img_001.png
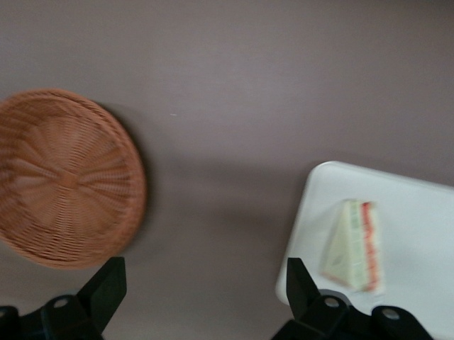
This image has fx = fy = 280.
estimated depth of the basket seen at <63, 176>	474 mm.
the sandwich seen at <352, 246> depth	397 mm.
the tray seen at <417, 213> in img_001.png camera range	446 mm.
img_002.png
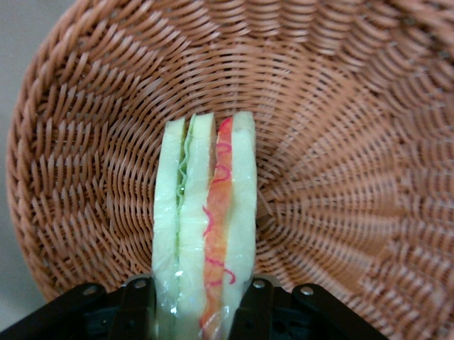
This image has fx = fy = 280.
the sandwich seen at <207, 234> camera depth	122 mm.
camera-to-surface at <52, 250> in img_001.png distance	475 mm.
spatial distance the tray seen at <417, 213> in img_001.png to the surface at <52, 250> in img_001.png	621 mm.
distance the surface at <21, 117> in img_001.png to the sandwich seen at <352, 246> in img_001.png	553 mm.
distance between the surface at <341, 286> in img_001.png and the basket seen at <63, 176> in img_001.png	520 mm.
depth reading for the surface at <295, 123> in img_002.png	179 mm.
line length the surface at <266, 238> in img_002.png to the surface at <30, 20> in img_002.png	227 mm.
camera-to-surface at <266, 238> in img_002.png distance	200 mm.
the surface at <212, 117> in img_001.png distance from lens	446 mm.
